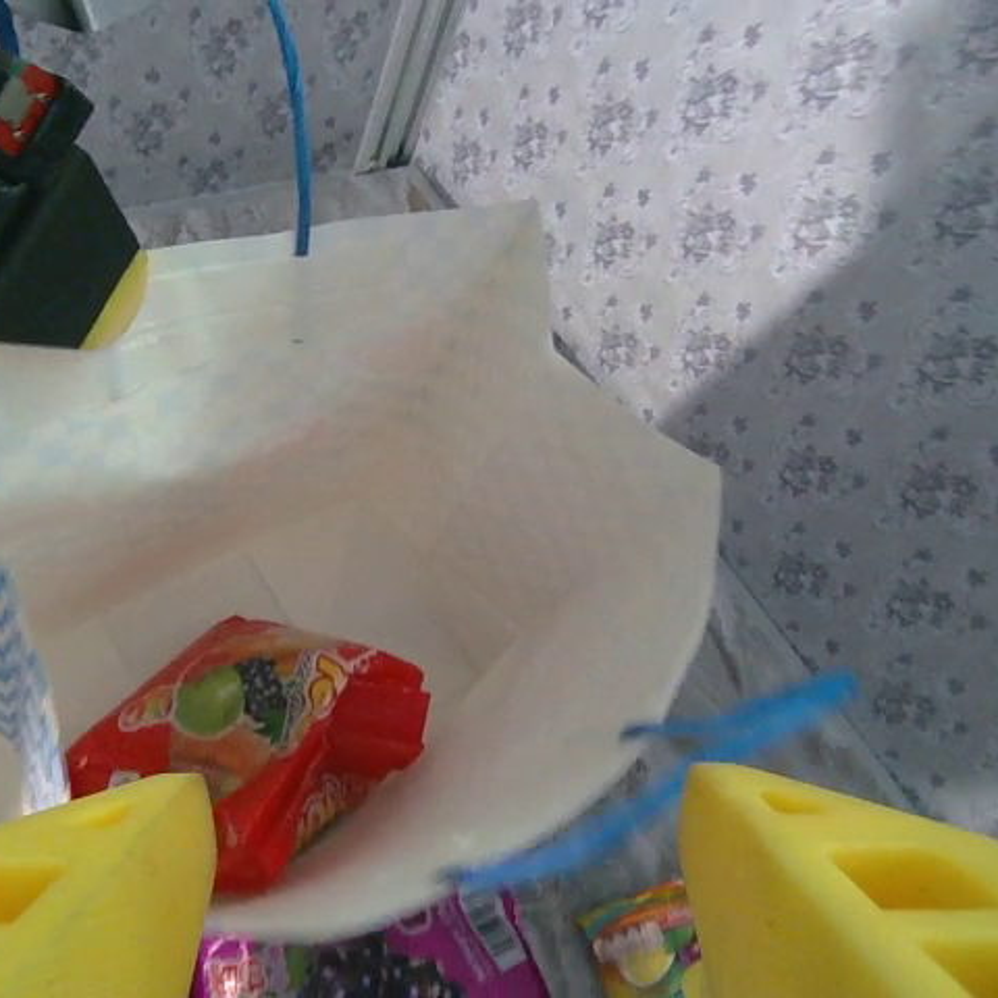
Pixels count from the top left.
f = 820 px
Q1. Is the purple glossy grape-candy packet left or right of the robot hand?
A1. right

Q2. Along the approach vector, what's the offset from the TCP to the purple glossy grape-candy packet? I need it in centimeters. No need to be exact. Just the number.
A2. 20

